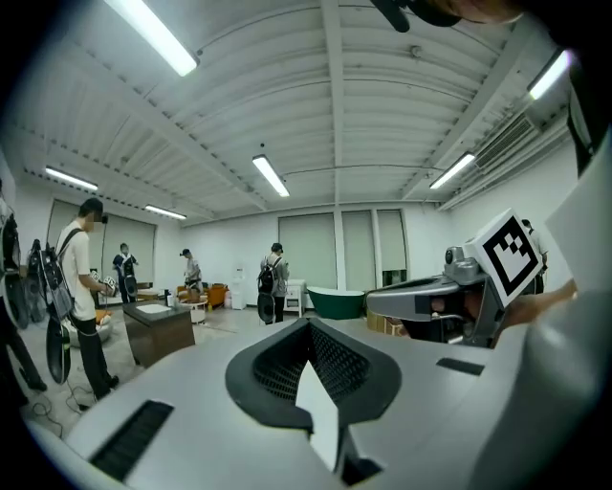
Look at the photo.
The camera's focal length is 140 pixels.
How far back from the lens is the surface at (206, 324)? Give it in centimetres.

Approximately 241.1 centimetres

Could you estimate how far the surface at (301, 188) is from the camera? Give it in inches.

Approximately 126.5 inches

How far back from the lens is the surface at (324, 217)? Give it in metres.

Approximately 3.825 metres

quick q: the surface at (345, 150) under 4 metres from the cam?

Yes

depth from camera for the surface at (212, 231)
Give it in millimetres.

Approximately 4319 millimetres

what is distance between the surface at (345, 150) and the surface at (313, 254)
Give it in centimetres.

Approximately 250.2 centimetres

